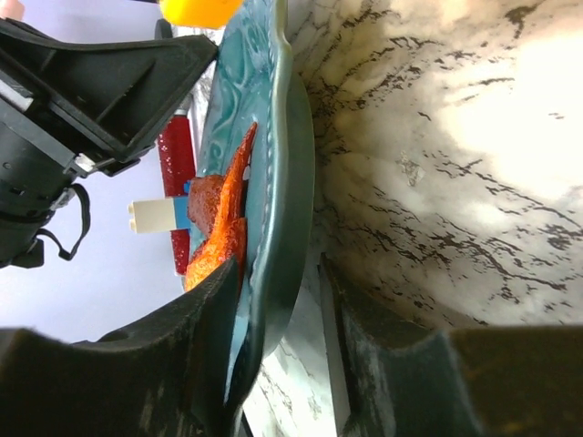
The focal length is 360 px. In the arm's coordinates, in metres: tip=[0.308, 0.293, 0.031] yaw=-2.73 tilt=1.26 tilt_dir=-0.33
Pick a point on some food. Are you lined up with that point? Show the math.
Food: at (225, 241)
Where the gripper would land if it went straight down: (323, 261)
Gap right in the image ≈ -0.012 m
Gap up in the image ≈ 0.011 m
Image right, in the arm's axes = (cos(yaw), sin(yaw)) = (cos(-2.73), sin(-2.73)) = (-0.916, -0.400)
Image up, in the arm's axes = (-sin(yaw), cos(yaw)) = (0.400, -0.916)
Move = gap right · image right + gap up · image up = -0.012 · (-0.916, -0.400) + 0.011 · (0.400, -0.916) = (0.015, -0.005) m
New position = tip + move = (0.308, 0.293) + (0.015, -0.005) = (0.323, 0.288) m
Length of the move = √(0.015² + (-0.005)²) = 0.016 m
Lined up (within 0.02 m)? 0.016 < 0.02, so yes
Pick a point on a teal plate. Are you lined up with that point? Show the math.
Teal plate: at (278, 158)
Where the gripper would land if it went straight down: (323, 261)
Gap right in the image ≈ 0.037 m, after correcting for the viewing angle (in raw pixels, the point is left of the landing spot)
Gap up in the image ≈ 0.045 m
Image right, in the arm's axes = (cos(yaw), sin(yaw)) = (cos(-2.73), sin(-2.73)) = (-0.916, -0.400)
Image up, in the arm's axes = (-sin(yaw), cos(yaw)) = (0.400, -0.916)
Move = gap right · image right + gap up · image up = 0.037 · (-0.916, -0.400) + 0.045 · (0.400, -0.916) = (-0.016, -0.056) m
New position = tip + move = (0.308, 0.293) + (-0.016, -0.056) = (0.292, 0.237) m
Length of the move = √((-0.016)² + (-0.056)²) = 0.058 m
Lined up (within 0.02 m)? 0.058 ≥ 0.02, so no
